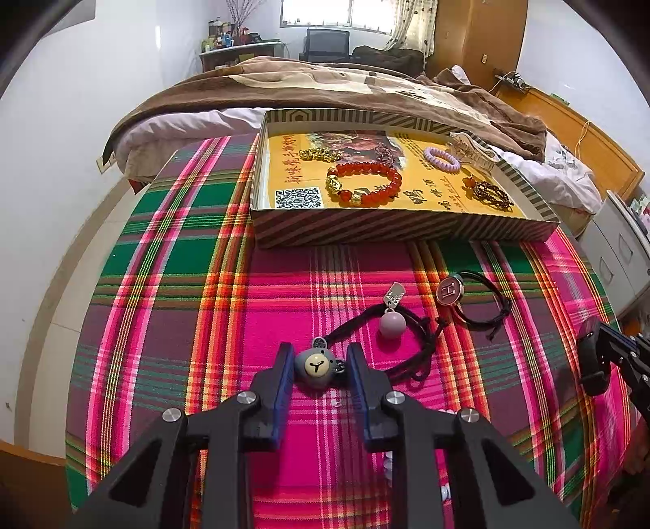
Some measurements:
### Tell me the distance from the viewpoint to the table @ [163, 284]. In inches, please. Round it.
6 in

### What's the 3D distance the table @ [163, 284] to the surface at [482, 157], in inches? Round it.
15 in

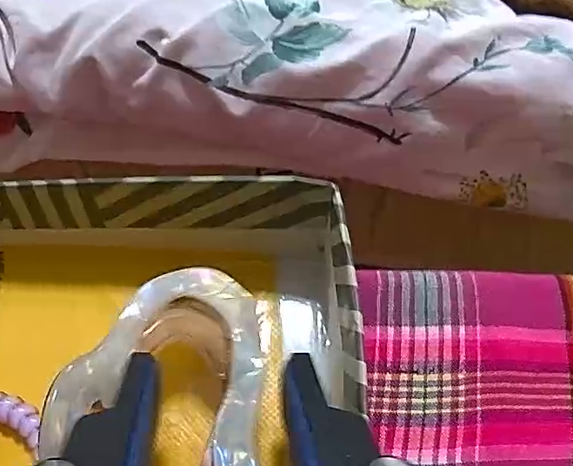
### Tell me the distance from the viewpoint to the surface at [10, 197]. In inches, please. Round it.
6 in

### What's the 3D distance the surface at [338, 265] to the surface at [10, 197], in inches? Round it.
4 in

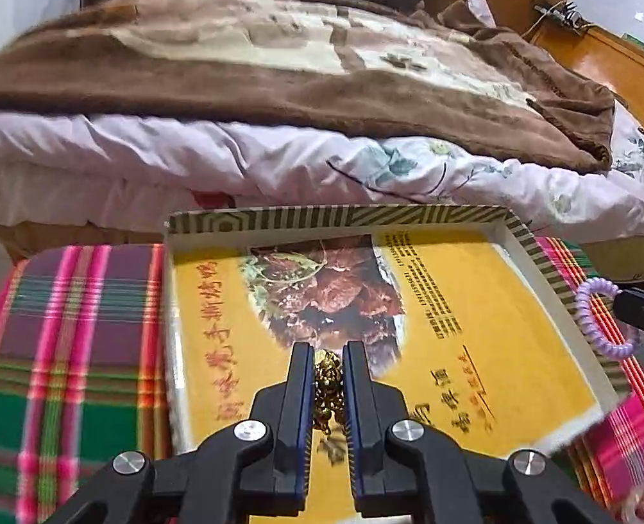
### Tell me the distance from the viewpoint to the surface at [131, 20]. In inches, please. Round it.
28 in

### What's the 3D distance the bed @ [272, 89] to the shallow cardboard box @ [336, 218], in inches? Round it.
17 in

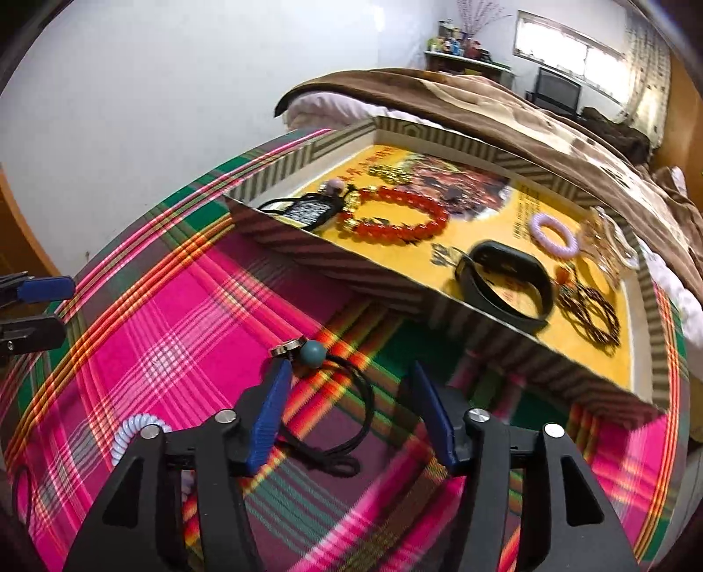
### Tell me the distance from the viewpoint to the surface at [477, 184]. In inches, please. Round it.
9 in

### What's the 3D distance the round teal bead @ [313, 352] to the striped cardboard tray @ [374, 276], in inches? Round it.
2 in

